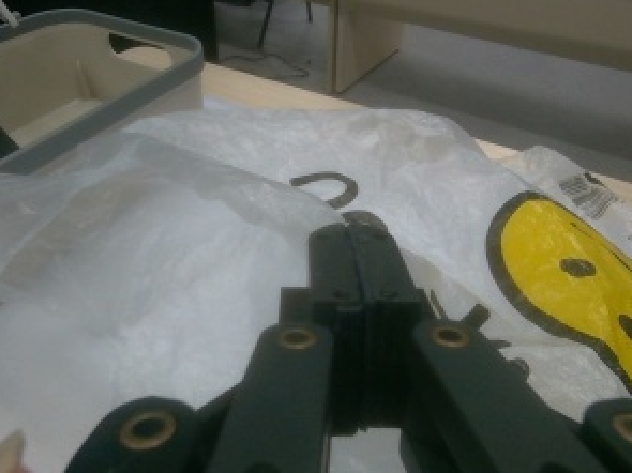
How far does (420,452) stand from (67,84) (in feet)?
1.673

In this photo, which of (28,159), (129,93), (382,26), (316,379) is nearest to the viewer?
(316,379)

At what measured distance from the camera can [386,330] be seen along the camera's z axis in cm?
7.8

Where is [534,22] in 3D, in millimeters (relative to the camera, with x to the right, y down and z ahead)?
(648, -636, 1379)

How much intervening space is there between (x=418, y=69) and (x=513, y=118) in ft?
1.637

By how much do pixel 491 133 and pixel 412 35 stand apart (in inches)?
35.15

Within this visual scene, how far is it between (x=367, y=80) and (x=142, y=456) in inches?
81.49

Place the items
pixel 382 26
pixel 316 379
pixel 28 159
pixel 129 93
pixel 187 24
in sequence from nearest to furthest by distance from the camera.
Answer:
pixel 316 379 < pixel 28 159 < pixel 129 93 < pixel 187 24 < pixel 382 26

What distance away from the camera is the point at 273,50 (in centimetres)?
213.7

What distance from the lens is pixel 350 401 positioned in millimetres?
81

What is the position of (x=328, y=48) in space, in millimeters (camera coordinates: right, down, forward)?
(48, -712, 1747)

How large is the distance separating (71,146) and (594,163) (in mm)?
1737

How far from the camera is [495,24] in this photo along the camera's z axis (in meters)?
1.439

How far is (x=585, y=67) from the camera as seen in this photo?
2133mm

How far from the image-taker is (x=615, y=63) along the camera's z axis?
1344 millimetres

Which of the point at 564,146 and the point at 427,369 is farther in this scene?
the point at 564,146

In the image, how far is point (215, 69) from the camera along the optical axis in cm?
54.8

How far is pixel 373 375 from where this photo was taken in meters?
0.080

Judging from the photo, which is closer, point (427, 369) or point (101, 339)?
point (427, 369)

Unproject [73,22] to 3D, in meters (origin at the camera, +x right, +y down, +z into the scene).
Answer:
(-0.233, -0.206, 0.438)

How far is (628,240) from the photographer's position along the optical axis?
0.287m

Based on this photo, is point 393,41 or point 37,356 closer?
point 37,356

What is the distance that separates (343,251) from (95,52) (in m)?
0.453
